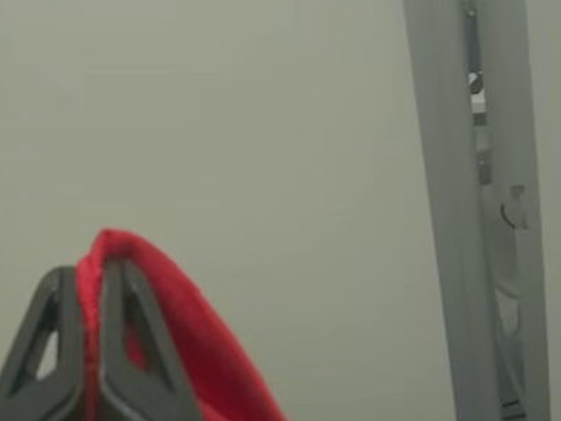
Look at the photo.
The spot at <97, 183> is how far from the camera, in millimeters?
738 millimeters.

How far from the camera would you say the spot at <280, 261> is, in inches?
27 inches.

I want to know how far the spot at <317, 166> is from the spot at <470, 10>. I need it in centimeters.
17 centimeters.

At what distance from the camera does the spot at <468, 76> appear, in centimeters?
57 centimeters.

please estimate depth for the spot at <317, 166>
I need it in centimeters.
63 centimeters.

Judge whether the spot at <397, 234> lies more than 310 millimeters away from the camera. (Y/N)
Y.

